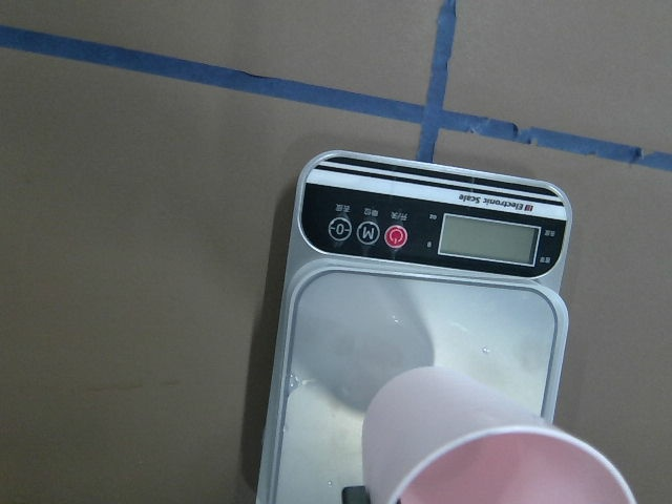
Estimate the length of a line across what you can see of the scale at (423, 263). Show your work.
Actual size ~ 14.7 cm
Edges: (279, 324), (560, 361)
Apparent size = sqrt((560 - 279)**2 + (361 - 324)**2) = 283 px
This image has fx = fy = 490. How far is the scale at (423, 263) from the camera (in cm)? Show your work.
Depth = focal length * actual size / apparent size = 490 * 14.7 / 283 = 25.5 cm
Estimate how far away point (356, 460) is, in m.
0.246
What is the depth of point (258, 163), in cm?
25.7
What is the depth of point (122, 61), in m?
0.243
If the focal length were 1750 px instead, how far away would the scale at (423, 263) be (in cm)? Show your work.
Depth = focal length * actual size / apparent size = 1750 * 14.7 / 283 = 90.9 cm
